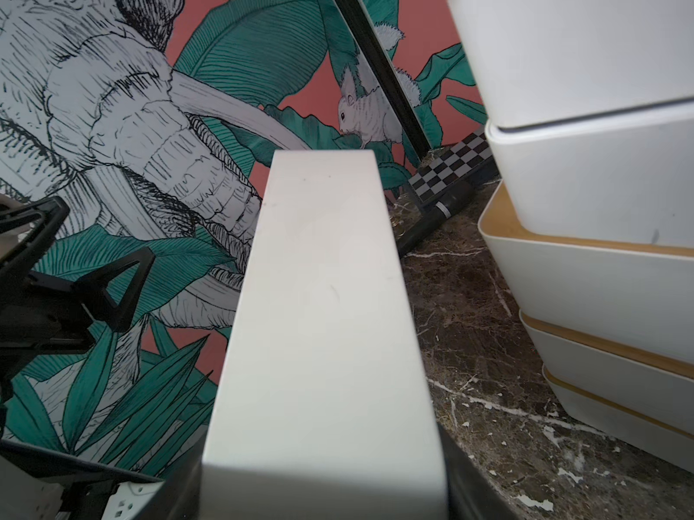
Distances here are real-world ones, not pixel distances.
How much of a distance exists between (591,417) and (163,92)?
69.8 centimetres

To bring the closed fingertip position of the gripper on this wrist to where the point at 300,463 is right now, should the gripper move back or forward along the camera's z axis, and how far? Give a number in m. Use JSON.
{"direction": "back", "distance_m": 0.027}

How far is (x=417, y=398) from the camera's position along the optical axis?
8.0 cm

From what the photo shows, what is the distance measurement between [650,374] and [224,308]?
600 millimetres

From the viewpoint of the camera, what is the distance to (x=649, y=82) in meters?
0.094

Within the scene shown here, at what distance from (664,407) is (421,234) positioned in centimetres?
42.6

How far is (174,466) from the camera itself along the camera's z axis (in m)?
0.068

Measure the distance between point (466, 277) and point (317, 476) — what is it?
0.505 metres

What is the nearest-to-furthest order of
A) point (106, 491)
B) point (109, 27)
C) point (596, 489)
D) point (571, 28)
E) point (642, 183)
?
point (571, 28), point (642, 183), point (596, 489), point (106, 491), point (109, 27)

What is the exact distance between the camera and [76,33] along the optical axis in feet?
1.290

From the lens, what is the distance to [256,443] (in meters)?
0.068

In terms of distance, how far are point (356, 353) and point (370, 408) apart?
0.59 inches

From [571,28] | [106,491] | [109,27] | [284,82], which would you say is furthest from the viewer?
[284,82]

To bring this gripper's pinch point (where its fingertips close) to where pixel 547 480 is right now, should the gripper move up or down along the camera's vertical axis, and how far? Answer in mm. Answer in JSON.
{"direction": "down", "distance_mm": 164}

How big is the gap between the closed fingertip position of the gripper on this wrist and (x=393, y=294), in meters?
0.049

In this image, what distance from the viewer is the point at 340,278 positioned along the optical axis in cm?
10.4

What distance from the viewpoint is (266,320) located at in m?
0.090

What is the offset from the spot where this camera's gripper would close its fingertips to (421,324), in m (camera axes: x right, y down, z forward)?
(0.135, 0.053, 0.424)

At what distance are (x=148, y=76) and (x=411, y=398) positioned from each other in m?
0.596

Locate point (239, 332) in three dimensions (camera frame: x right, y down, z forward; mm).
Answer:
(-34, 21, 87)

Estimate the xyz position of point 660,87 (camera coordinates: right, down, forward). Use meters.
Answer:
(0.090, -0.046, 0.094)

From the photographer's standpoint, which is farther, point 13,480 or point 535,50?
point 13,480

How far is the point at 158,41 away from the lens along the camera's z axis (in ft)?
1.496

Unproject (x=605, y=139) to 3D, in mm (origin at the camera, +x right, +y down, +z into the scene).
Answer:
(88, -38, 109)

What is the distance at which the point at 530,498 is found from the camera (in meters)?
0.319

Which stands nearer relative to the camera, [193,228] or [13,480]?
[13,480]

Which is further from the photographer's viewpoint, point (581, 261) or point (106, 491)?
point (106, 491)
